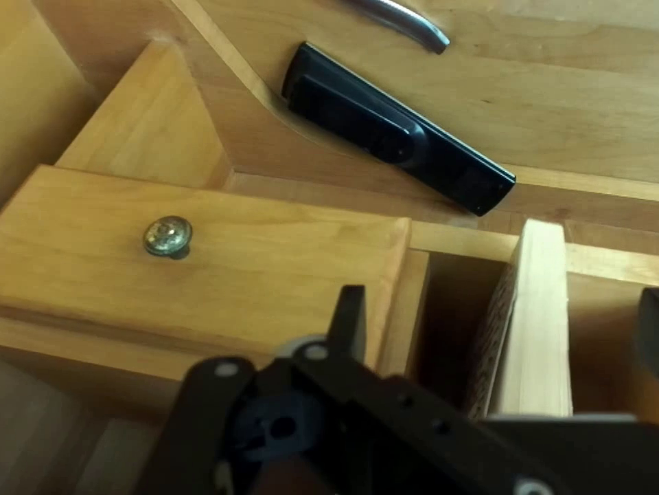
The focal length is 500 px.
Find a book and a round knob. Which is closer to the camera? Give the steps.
Book: pixel (544, 322), depth ≈ 19.6 cm
Round knob: pixel (167, 236), depth ≈ 22.5 cm
Comparison: 19.6 < 22.5
Closer: book
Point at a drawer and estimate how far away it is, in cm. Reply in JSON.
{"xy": [250, 267], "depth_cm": 23.4}
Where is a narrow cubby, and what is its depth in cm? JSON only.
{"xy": [458, 295], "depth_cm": 29.0}
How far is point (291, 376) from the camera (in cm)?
11.3
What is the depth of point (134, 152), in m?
0.341
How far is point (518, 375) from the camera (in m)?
0.184
